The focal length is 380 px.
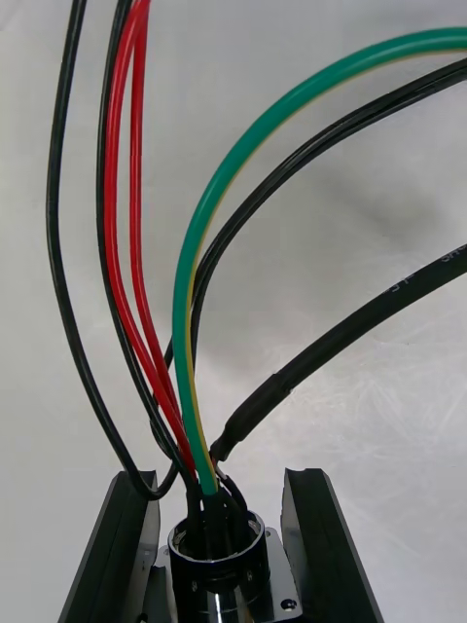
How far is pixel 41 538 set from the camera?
18.0cm

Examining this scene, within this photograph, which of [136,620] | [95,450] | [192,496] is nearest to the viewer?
[136,620]

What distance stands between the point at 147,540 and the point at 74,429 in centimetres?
9.4

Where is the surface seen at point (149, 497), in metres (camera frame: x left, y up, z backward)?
(0.018, -0.041, -0.083)

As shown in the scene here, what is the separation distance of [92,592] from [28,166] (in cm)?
13.7

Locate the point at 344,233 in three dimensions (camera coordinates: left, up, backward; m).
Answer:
(-0.038, 0.026, -0.127)

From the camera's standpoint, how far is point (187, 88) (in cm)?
12.3

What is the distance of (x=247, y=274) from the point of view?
13.5 centimetres

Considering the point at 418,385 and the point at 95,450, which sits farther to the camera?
the point at 95,450

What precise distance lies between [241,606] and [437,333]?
100mm

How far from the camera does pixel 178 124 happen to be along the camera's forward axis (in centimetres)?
12.7

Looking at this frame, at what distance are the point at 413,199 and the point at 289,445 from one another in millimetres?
98

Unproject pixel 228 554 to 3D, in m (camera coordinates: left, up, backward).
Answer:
(0.000, -0.054, -0.083)

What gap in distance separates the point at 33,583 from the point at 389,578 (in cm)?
17.1

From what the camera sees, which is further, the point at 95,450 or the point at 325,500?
the point at 95,450

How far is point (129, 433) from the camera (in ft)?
0.528

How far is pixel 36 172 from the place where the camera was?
0.141 m

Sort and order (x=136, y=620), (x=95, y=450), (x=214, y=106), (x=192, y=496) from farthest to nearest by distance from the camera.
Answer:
(x=95, y=450), (x=214, y=106), (x=192, y=496), (x=136, y=620)

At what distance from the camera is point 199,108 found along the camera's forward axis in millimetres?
125

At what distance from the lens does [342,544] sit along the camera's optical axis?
0.234 ft

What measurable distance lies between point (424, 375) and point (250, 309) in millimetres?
65

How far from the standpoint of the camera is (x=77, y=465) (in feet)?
0.536

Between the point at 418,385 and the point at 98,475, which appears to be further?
the point at 98,475
